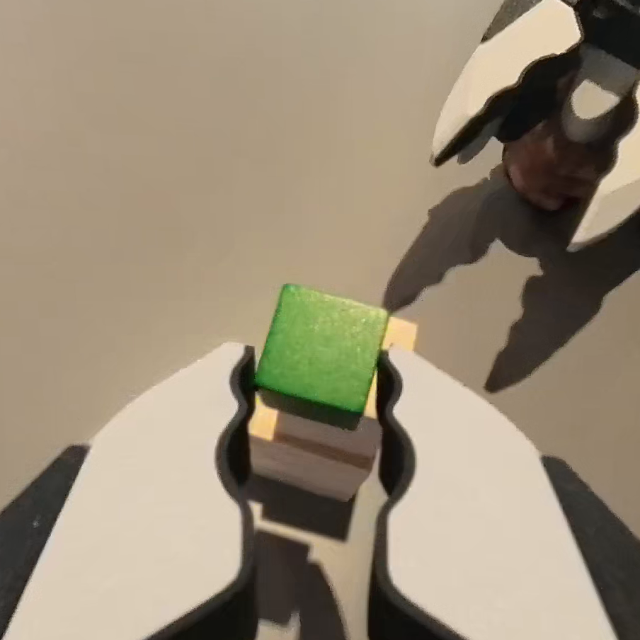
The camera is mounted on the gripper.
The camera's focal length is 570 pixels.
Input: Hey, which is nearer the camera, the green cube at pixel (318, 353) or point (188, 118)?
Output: the green cube at pixel (318, 353)
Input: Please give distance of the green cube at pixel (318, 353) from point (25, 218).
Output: about 0.243 m
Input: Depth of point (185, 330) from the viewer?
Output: about 0.285 m
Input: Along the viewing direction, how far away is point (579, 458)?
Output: about 0.280 m
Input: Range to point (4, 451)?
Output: about 0.241 m
